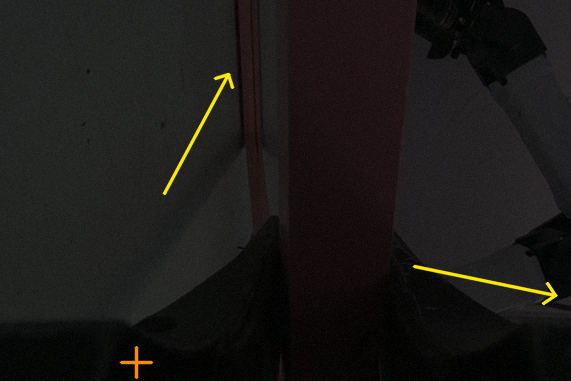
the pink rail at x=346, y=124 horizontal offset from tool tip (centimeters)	right by 0.2
